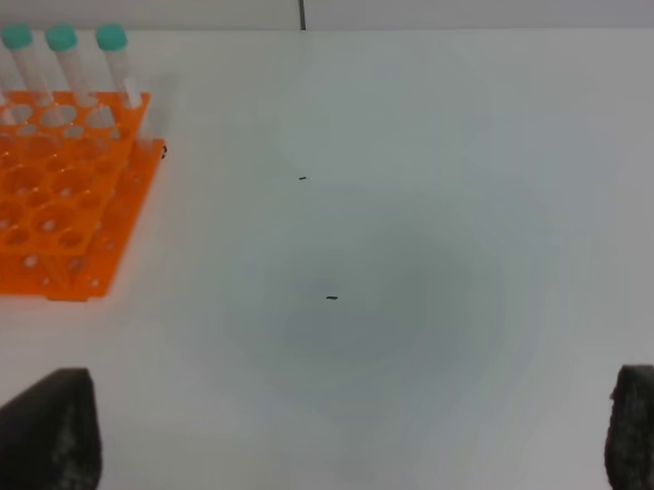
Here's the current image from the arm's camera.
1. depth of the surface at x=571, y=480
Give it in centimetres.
39
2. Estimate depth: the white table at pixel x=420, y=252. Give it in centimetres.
50
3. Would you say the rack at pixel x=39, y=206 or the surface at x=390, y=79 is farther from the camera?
surface at x=390, y=79
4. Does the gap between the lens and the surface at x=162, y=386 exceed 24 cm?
yes
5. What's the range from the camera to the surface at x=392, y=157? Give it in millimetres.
564
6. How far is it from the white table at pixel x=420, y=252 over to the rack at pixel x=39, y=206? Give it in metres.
0.27
